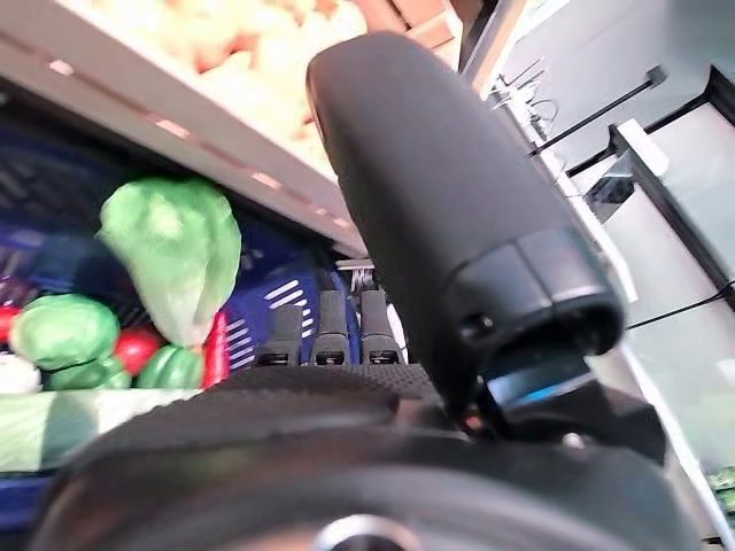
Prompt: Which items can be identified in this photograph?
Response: The photograph shows a black robotic hand, a pale green leafy vegetable, a round green vegetable, other red and green produce, a blue slotted crate, and a pale bin of light-coloured items.

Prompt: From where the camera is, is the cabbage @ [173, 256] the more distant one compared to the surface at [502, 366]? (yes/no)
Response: yes

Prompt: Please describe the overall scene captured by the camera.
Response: A black robotic hand dominates the foreground, with its thick thumb extending upward and several fingertips visible beyond the palm. To the left, a blue crate holds leafy green vegetables and other red and green produce, beside a pale bin of brightly lit, light-coloured items. The right side shows a bright interior with pale surfaces and dark bars or frames.

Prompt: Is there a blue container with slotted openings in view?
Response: Yes, a blue container with slotted openings is visible.

